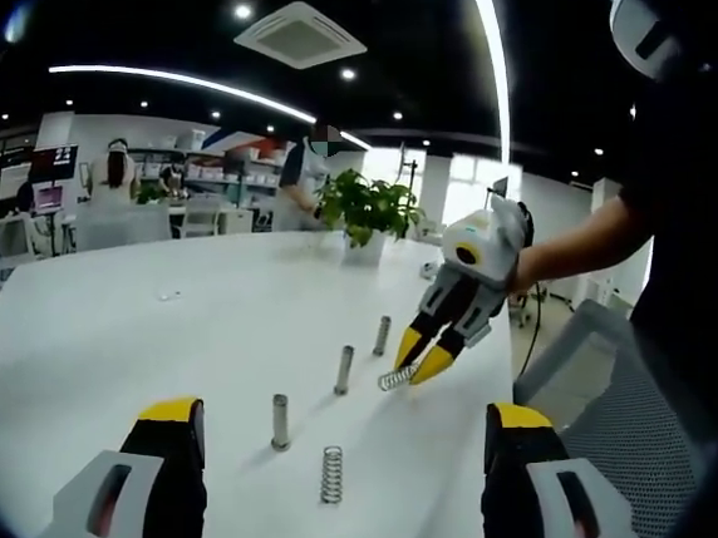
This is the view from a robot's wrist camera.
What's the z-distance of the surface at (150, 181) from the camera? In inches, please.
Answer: 136.5
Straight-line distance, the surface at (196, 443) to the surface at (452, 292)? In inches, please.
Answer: 10.4
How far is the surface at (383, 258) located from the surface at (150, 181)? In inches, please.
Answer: 186.7
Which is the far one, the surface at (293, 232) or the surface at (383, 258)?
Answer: surface at (293, 232)
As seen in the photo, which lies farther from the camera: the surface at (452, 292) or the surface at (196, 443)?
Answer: surface at (452, 292)
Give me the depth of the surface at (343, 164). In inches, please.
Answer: 228.2
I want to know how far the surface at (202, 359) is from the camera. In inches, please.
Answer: 10.7
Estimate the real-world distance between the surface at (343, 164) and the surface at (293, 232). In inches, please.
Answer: 187.1
